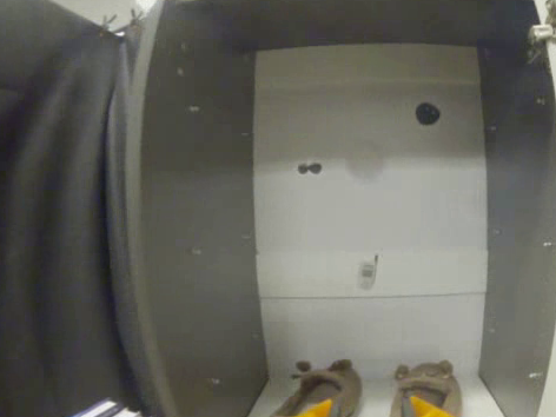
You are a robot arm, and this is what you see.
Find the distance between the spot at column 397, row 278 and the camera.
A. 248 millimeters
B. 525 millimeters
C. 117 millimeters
B
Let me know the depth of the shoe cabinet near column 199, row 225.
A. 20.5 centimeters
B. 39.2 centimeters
B
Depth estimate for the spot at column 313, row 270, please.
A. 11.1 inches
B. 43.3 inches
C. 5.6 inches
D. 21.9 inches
D
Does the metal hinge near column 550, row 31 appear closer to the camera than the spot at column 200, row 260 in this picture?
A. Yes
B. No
A
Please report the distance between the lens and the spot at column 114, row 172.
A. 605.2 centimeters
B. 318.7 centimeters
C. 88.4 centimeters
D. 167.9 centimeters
C
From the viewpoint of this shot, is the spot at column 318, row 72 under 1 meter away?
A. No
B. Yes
B
